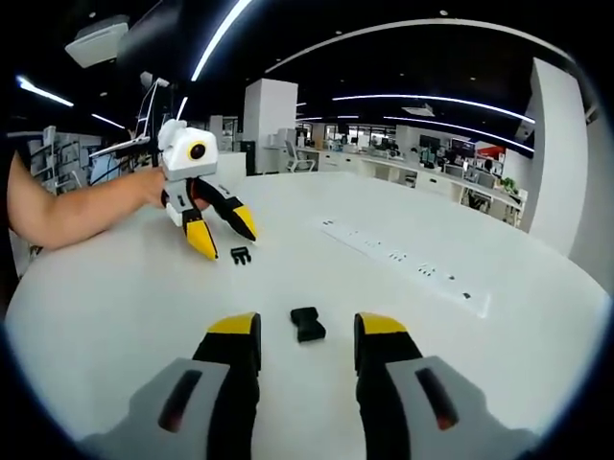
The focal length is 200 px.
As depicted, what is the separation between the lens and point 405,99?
3.80 m

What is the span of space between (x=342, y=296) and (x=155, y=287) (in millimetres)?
181

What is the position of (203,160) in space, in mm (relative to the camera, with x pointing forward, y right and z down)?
(209, -121, -82)

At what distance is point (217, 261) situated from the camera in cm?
20.7

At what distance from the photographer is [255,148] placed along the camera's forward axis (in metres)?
4.41

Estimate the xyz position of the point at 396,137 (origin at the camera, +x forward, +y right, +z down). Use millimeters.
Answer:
(4177, 2182, -2209)

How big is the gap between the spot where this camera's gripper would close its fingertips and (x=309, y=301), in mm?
37

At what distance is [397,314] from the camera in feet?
0.48

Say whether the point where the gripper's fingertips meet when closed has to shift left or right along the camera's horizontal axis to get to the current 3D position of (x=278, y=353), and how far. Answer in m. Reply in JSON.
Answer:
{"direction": "left", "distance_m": 0.029}

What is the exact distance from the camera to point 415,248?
25.5 cm

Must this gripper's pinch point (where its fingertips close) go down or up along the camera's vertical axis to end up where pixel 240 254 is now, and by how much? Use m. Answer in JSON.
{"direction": "up", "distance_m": 0.027}

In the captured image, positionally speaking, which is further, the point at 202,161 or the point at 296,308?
the point at 202,161

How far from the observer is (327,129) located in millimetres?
4606

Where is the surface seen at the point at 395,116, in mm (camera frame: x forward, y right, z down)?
(4176, 2260, -2845)

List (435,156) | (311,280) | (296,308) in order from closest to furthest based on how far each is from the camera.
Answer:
(296,308), (311,280), (435,156)

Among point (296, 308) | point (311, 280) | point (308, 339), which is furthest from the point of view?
point (311, 280)

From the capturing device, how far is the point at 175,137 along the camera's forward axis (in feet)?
0.61

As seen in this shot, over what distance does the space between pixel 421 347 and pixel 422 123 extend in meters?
5.70

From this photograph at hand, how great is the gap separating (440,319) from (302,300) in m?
0.13

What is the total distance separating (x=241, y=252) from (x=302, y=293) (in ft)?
0.30

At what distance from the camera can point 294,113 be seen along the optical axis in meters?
4.43

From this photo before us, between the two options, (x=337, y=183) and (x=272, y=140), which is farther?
(x=272, y=140)

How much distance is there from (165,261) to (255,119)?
4.88 meters

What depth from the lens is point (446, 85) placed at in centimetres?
245.3

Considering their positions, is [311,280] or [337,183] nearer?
[311,280]

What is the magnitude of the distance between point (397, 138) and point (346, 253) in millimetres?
4991

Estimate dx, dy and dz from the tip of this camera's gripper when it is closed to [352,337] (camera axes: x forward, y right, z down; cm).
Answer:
(0.1, 2.2, 2.3)
